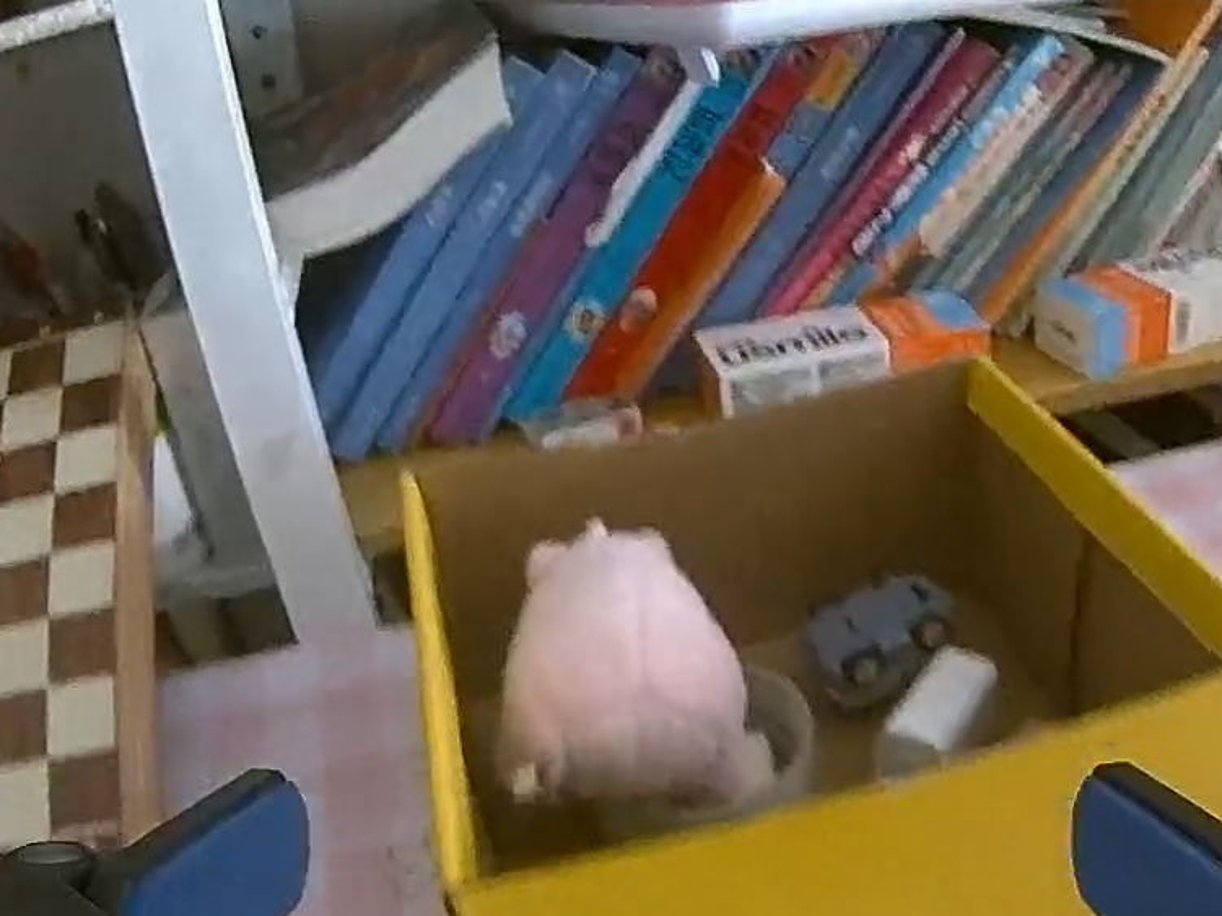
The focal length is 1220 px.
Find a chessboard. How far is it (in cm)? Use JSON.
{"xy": [0, 601], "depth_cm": 44.0}
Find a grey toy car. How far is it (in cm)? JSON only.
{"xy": [874, 636], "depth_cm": 45.6}
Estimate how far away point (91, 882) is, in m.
0.092
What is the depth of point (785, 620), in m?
0.524
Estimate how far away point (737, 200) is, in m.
0.596
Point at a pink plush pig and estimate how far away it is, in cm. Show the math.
Pixel: (627, 682)
Endpoints: (506, 656), (744, 678)
Size in the image = √((744 − 506)² + (678 − 656)²) = 239 px
Actual size ≈ 7.4 cm
Distance = focal length × actual size ÷ size in the image = 1220 × 7.4 ÷ 239 = 37.8 cm
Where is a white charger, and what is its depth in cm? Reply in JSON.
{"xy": [939, 702], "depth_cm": 41.7}
